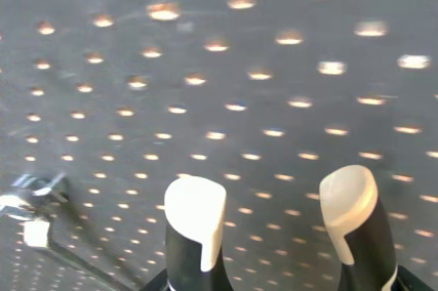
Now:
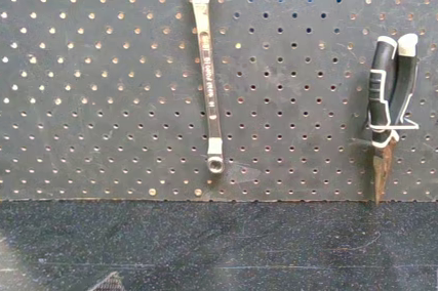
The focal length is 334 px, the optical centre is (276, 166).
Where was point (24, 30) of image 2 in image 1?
out of view
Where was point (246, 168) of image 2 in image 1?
out of view
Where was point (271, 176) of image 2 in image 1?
out of view
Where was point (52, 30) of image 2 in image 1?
out of view
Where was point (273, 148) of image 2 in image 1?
out of view
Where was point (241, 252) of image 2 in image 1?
out of view
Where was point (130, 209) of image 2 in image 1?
out of view
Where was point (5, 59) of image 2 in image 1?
out of view
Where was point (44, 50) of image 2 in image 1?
out of view
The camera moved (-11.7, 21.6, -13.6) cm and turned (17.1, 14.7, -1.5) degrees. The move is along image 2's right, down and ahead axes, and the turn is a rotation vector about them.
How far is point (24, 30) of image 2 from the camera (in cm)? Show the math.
Match in image 1: out of view, so can't triangulate
Depth ≈ 30.2 cm
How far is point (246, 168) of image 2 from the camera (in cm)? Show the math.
Match in image 1: out of view, so can't triangulate
Depth ≈ 36.4 cm
